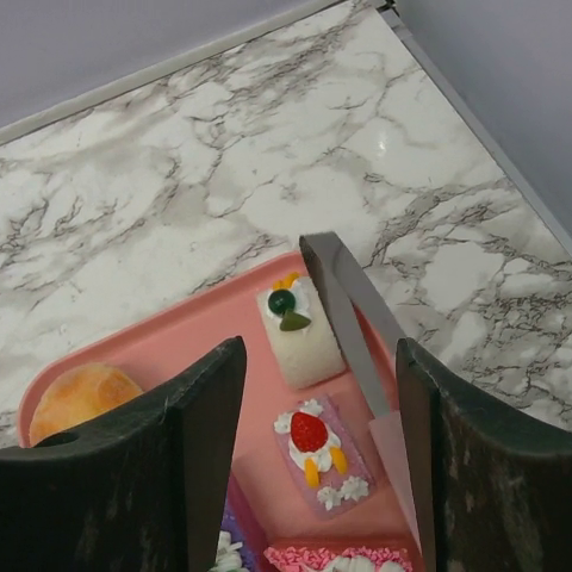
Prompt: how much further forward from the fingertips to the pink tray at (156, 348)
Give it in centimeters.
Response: about 8.4 cm

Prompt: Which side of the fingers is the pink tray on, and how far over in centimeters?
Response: left by 11.0 cm

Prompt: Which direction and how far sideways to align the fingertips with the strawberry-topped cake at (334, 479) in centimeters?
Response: right by 0.5 cm

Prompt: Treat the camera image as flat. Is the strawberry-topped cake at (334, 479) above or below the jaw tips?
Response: below

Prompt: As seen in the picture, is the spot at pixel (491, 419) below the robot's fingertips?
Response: yes

